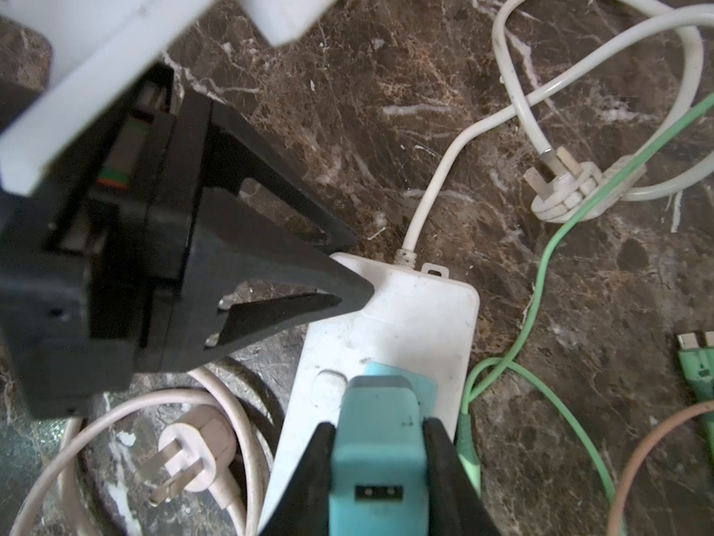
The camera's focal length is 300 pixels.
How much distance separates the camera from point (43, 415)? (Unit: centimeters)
around 8.8 centimeters
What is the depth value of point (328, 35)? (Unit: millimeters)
around 201 millimeters
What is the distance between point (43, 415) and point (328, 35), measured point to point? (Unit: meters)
around 0.224 meters
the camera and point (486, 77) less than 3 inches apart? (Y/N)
N
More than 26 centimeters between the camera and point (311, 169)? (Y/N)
N
